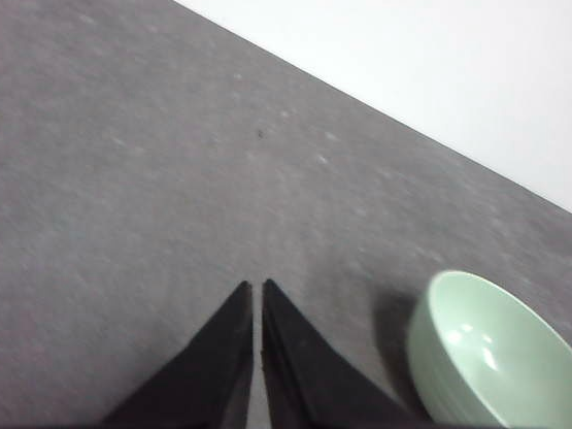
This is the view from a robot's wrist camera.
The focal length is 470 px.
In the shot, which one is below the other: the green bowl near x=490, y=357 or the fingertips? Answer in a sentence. In the shot, the green bowl near x=490, y=357 is below the fingertips.
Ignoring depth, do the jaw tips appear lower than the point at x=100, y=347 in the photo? No.
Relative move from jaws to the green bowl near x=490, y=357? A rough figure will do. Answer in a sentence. Head 0.17 m to the right, 0.17 m down and 0.17 m forward.
